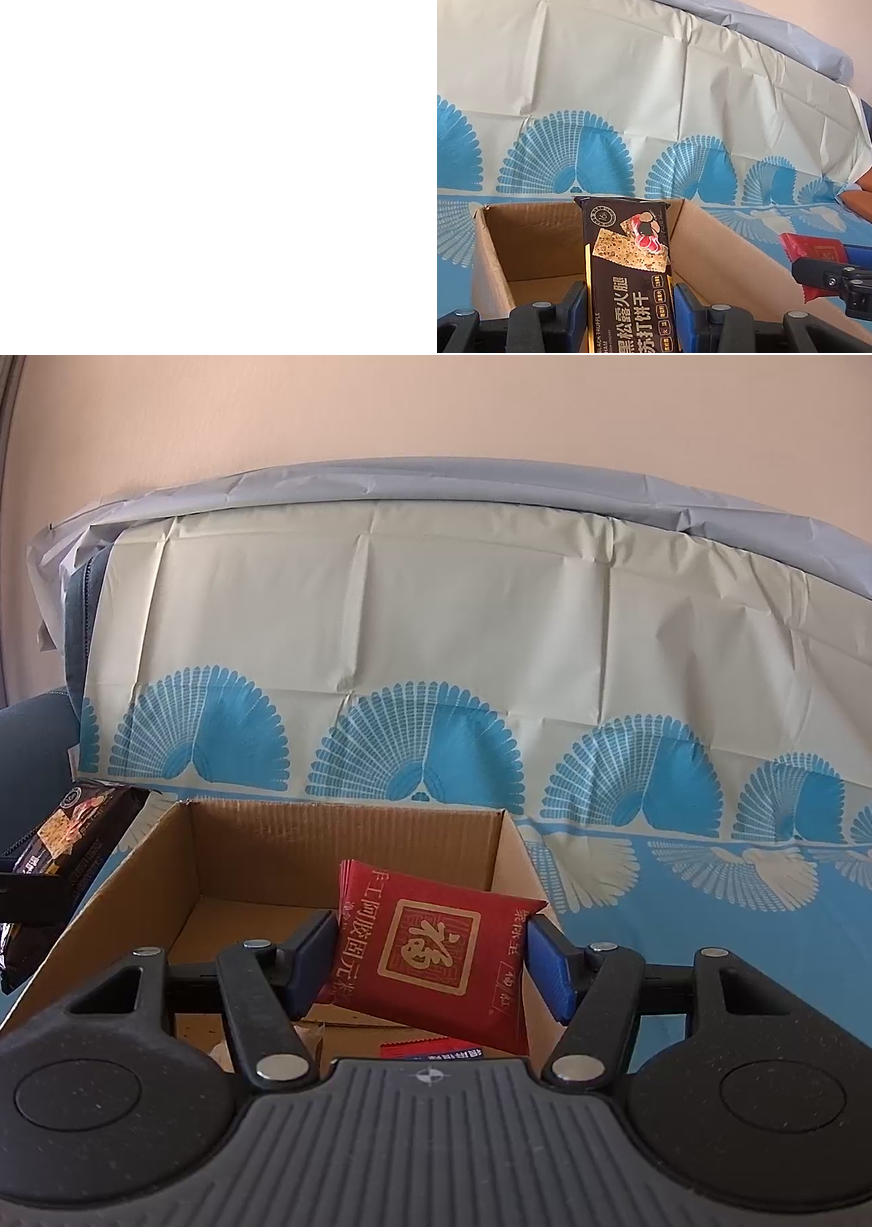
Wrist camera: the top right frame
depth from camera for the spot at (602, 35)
About 62 centimetres.
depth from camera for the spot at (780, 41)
About 95 centimetres.
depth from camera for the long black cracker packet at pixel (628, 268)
About 15 centimetres.
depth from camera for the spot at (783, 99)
About 93 centimetres.
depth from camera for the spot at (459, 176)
About 50 centimetres.
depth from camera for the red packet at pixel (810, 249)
About 23 centimetres.
